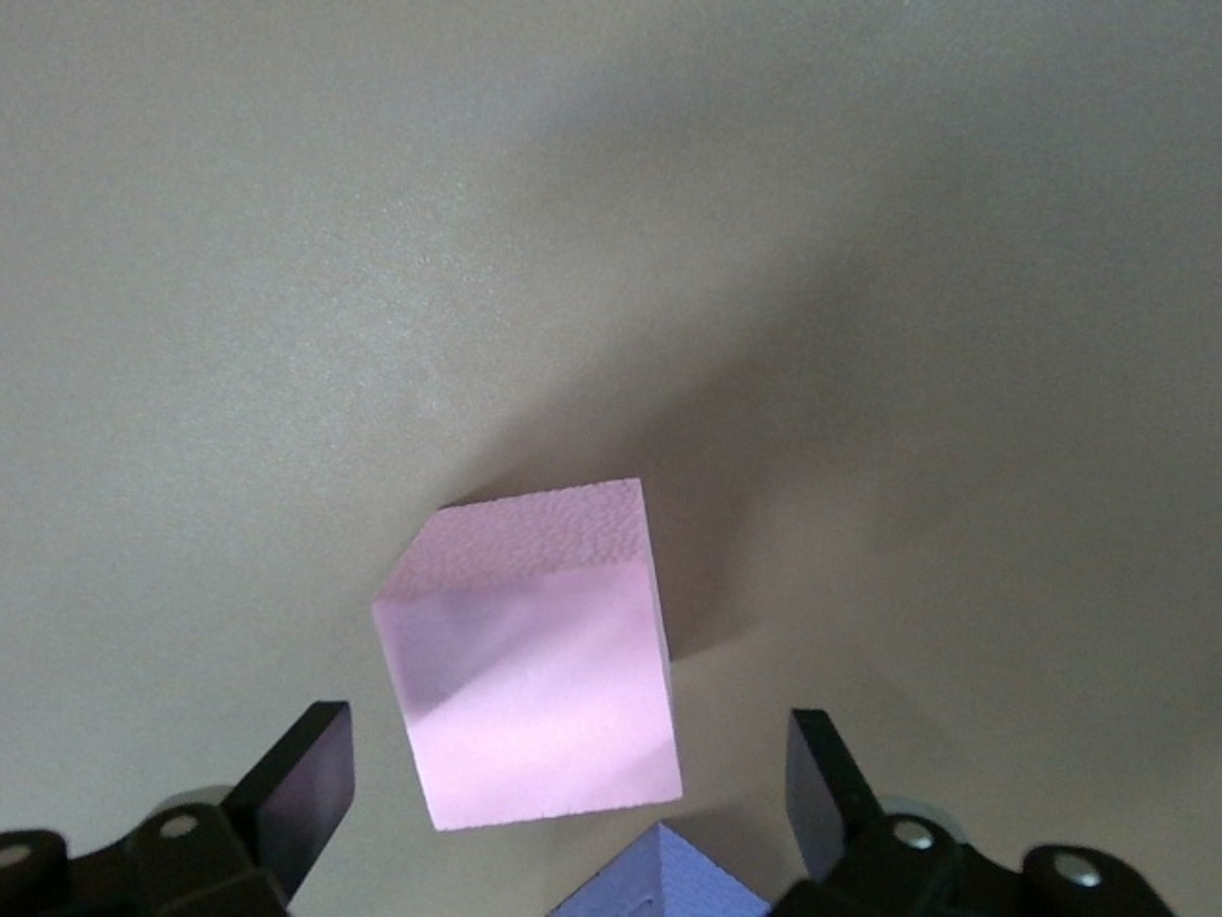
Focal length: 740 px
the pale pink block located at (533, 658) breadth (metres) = 0.061
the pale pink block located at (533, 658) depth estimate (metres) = 0.161
